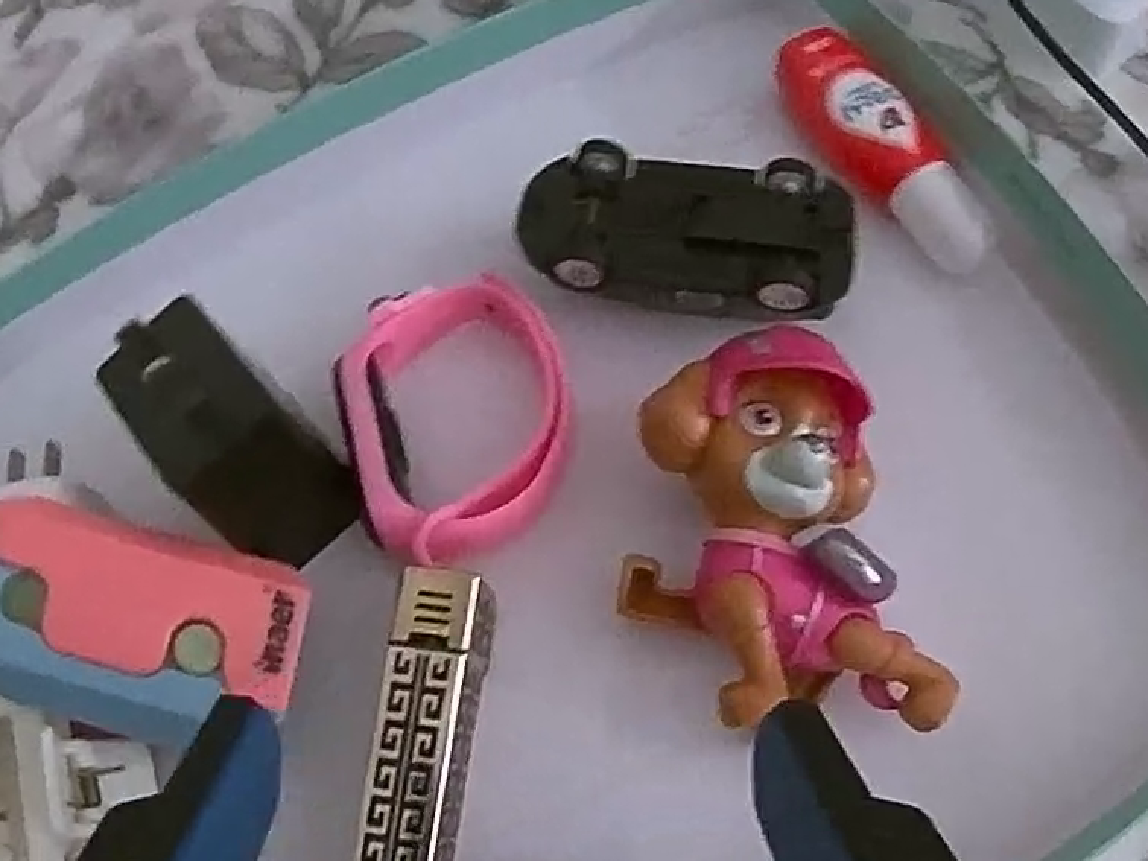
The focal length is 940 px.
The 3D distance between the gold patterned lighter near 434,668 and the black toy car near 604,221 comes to 0.100 metres.
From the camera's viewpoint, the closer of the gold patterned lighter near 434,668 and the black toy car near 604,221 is the gold patterned lighter.
